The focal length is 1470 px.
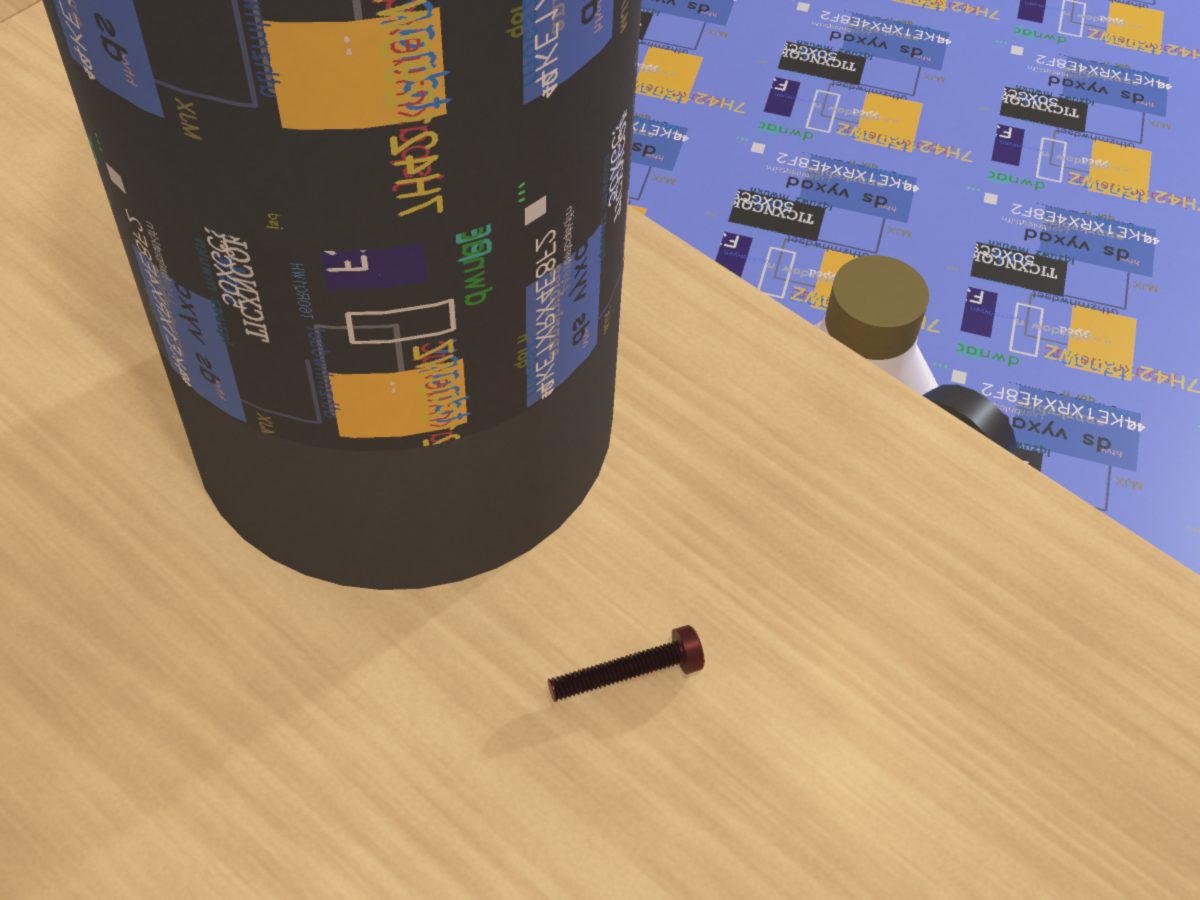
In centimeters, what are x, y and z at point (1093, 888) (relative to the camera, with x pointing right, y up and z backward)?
(7.4, -6.6, -22.0)

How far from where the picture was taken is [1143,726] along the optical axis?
0.24 metres

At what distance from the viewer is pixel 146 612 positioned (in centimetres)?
24.2

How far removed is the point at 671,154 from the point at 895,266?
19.50 inches

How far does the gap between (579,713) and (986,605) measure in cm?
7.2

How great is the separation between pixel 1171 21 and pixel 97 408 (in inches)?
37.79

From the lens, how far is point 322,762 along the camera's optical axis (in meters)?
0.23

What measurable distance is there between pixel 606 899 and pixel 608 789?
1.7 cm

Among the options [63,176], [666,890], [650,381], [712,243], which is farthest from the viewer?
[712,243]

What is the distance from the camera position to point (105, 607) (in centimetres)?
24.2

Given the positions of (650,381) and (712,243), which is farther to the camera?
(712,243)

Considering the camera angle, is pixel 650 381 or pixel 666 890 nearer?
pixel 666 890

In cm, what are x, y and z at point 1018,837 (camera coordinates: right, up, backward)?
(6.4, -5.9, -22.4)

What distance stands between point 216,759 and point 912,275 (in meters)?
0.30

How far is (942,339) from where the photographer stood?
2.808ft

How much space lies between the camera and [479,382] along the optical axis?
206mm

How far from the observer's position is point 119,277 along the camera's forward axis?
11.18 inches

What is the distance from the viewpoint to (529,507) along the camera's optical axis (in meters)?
0.24

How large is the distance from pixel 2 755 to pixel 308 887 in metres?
0.05

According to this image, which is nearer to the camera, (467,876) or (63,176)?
(467,876)

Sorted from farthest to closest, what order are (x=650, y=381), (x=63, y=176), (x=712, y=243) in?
(x=712, y=243), (x=63, y=176), (x=650, y=381)

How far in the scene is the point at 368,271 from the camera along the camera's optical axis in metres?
0.18

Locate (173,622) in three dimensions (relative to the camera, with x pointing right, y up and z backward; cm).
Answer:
(-7.0, -2.8, -24.1)
